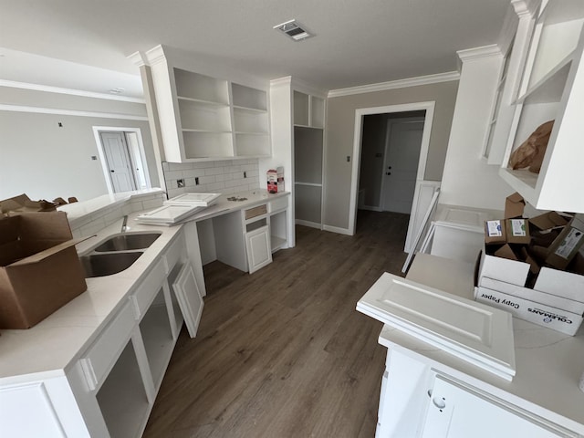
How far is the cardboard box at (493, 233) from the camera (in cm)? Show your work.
Edges: (495, 219), (495, 243)
Physical size ≈ 10.7 cm
Size in the image = 243 - 219 = 24 px
Focal length ≈ 230 px
Depth = focal length · physical size / size in the image = 230 · 10.7 / 24 = 102.5 cm
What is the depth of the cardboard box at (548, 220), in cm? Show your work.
Edges: (532, 227), (569, 219)
Physical size ≈ 17.2 cm
Size in the image = √((569 - 532)² + (227 - 219)²) = 38 px
Depth = focal length · physical size / size in the image = 230 · 17.2 / 38 = 104.1 cm
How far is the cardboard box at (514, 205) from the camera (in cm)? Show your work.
Edges: (515, 192), (515, 218)
Physical size ≈ 12.0 cm
Size in the image = 218 - 192 = 26 px
Depth = focal length · physical size / size in the image = 230 · 12.0 / 26 = 106.2 cm
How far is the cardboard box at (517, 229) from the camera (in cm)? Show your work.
Edges: (505, 233), (529, 233)
Physical size ≈ 10.4 cm
Size in the image = 529 - 505 = 24 px
Depth = focal length · physical size / size in the image = 230 · 10.4 / 24 = 99.7 cm
